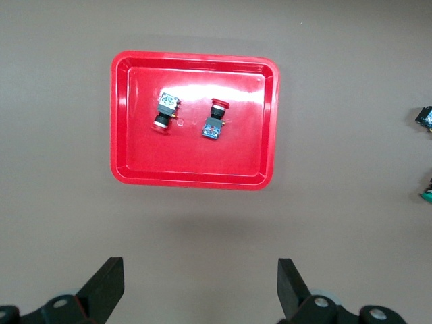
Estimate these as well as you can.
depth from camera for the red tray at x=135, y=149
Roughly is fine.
roughly 554 millimetres
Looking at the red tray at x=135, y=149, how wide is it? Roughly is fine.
roughly 328 millimetres
